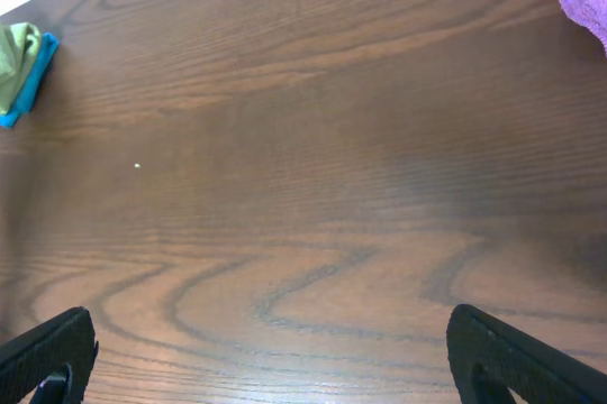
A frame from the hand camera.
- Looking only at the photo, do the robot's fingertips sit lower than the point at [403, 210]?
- Yes.
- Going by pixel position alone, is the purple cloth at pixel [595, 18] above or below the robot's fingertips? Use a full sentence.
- In the photo, the purple cloth at pixel [595, 18] is above the robot's fingertips.
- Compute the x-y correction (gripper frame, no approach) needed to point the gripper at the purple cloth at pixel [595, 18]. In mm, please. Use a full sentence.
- Aligning the claw with the purple cloth in the gripper frame takes 236 mm to the right and 82 mm up.
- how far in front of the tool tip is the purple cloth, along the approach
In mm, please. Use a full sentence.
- Ignoring sideways offset, the purple cloth is ahead of the fingertips along the approach axis by 222 mm.
